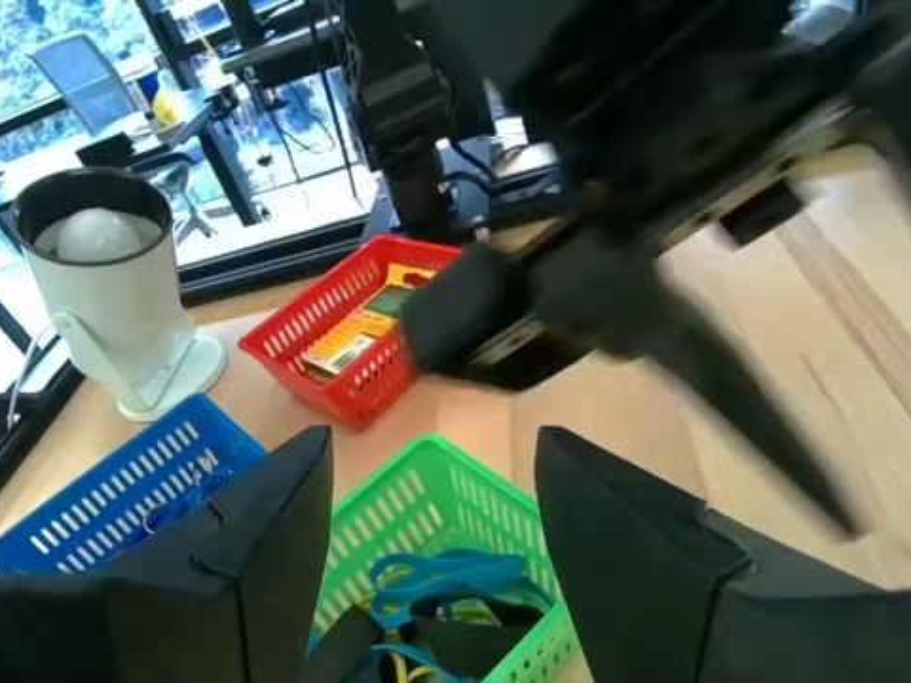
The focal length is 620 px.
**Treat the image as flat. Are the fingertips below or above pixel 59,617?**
In the image, the fingertips are above pixel 59,617.

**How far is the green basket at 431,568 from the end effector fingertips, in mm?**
My estimate: 206 millimeters.

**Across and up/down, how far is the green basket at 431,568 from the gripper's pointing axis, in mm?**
It's 16 millimeters right and 146 millimeters down in the gripper's frame.

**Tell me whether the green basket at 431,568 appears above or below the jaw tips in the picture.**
In the picture, the green basket at 431,568 is below the jaw tips.

